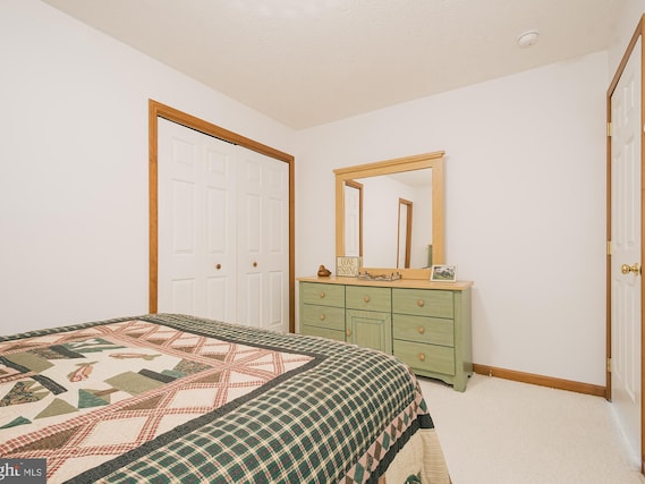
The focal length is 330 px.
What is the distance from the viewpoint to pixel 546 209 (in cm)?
248

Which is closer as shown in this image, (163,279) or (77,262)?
(77,262)

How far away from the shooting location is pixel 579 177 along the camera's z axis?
7.74 feet

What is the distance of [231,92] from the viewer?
117 inches

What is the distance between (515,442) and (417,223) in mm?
1787

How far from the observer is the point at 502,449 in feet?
5.51

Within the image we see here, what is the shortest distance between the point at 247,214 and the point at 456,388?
2328 millimetres

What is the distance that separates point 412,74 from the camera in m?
2.63

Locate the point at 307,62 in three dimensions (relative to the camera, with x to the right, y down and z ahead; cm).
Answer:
(-11, -137, 251)

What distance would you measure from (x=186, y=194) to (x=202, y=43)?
1.09 metres

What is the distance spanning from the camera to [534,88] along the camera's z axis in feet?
8.30

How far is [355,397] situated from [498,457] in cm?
129

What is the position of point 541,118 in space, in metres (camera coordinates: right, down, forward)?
(1.70, -0.96, 2.51)

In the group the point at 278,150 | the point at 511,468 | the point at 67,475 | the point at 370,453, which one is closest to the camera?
the point at 67,475

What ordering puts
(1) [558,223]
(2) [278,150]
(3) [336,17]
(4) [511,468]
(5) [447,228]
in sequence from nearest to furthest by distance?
(4) [511,468], (3) [336,17], (1) [558,223], (5) [447,228], (2) [278,150]

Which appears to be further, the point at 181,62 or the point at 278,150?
the point at 278,150

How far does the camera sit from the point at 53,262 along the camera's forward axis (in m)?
1.93

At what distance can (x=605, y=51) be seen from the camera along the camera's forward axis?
2.28m

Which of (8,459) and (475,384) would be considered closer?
(8,459)

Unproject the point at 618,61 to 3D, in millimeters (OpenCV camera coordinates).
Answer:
(1836, -1118, 1986)

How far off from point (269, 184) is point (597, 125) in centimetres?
282

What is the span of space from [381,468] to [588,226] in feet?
7.92

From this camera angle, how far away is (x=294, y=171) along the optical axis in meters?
3.82
